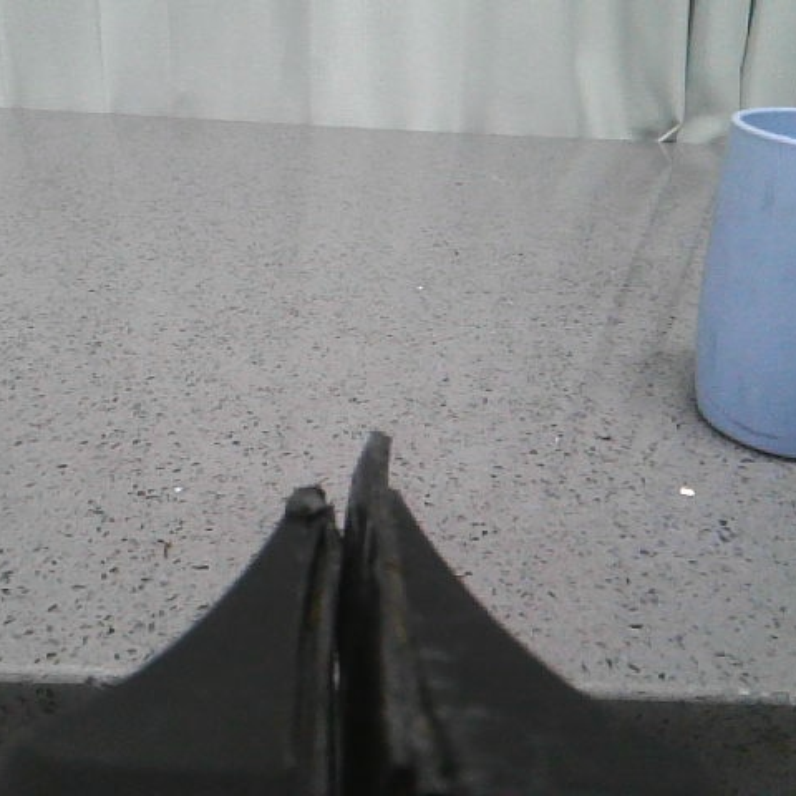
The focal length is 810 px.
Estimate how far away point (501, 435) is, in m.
0.285
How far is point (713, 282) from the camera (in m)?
0.279
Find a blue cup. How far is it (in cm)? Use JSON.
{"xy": [790, 335], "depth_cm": 25.8}
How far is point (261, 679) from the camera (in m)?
0.065
